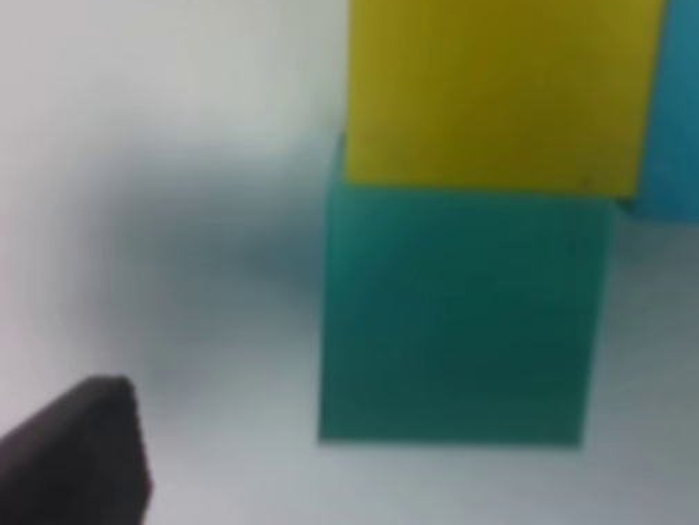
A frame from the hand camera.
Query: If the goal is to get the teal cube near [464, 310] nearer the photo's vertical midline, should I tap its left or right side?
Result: right
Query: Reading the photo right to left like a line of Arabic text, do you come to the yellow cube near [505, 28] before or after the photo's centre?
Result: before
